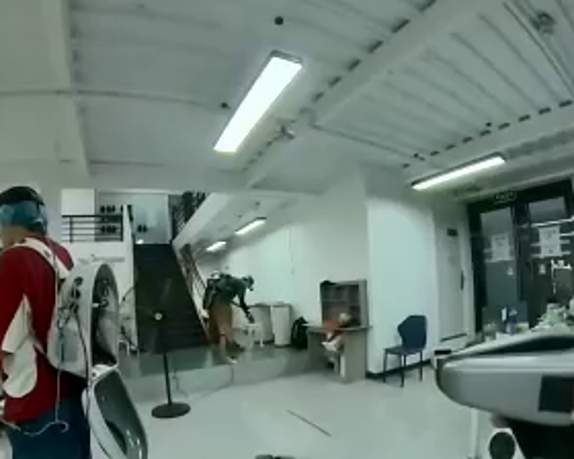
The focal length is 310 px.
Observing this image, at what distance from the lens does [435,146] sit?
11.869 ft

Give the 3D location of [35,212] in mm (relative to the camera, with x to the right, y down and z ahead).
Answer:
(-970, -114, 1017)

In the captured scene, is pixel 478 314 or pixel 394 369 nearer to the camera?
pixel 394 369

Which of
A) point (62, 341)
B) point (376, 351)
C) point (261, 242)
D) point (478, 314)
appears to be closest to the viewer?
point (62, 341)

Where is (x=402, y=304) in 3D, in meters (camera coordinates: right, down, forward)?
(1.538, 0.939, 3.881)

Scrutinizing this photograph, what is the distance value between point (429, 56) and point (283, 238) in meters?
3.617

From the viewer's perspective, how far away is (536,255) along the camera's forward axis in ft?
13.320

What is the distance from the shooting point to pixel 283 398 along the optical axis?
297.1 centimetres

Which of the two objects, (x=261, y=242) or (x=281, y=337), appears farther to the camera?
(x=261, y=242)

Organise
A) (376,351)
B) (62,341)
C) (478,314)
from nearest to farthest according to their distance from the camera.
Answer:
(62,341) < (376,351) < (478,314)

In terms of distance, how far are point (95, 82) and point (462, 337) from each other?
565.0 cm

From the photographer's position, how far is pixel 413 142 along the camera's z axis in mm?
3538

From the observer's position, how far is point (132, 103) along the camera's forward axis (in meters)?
2.453

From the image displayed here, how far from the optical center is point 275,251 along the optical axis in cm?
546.8

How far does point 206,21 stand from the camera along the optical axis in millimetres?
1787

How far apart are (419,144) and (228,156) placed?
7.307ft

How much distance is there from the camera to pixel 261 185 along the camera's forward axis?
4174mm

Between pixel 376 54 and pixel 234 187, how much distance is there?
2.410 m

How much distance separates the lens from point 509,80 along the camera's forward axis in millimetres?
2319

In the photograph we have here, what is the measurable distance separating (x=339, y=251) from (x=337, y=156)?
1.232 m

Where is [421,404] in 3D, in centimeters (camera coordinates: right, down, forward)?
(133.1, 161.8, 253.6)

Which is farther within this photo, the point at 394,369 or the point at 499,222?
the point at 499,222

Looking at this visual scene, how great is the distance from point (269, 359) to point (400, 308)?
1865 millimetres
